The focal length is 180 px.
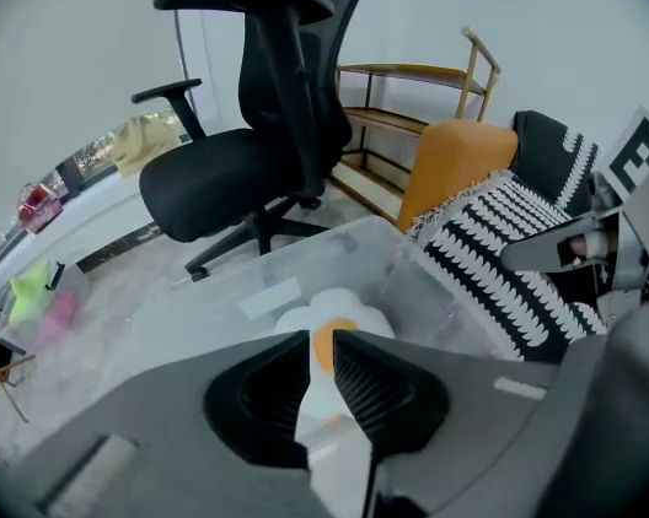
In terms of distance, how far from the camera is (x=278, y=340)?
0.314ft

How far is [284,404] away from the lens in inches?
3.25

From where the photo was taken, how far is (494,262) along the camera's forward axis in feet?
0.785

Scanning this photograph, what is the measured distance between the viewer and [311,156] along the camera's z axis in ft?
1.355

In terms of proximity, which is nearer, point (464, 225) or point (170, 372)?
point (170, 372)

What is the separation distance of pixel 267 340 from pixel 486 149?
509mm

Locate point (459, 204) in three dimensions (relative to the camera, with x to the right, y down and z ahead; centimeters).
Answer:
(26.9, -10.4, 31.4)

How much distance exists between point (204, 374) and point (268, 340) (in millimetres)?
39

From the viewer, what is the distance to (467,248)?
26.7cm

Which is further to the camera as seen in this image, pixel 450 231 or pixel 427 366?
pixel 450 231

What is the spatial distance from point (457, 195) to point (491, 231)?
0.331 feet

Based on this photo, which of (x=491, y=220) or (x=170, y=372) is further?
(x=491, y=220)

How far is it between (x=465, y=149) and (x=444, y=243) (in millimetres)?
184

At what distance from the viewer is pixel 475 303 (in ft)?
0.761

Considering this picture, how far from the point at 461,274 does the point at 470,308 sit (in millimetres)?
56

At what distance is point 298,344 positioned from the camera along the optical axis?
0.094 metres

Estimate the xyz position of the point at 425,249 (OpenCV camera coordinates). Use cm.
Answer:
(17.6, -1.4, 30.0)

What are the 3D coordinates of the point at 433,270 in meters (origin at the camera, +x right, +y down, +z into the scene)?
(0.175, 0.021, 0.277)

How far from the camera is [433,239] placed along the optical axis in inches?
11.74

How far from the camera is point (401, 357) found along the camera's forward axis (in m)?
0.069

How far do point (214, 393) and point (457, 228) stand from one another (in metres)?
0.375
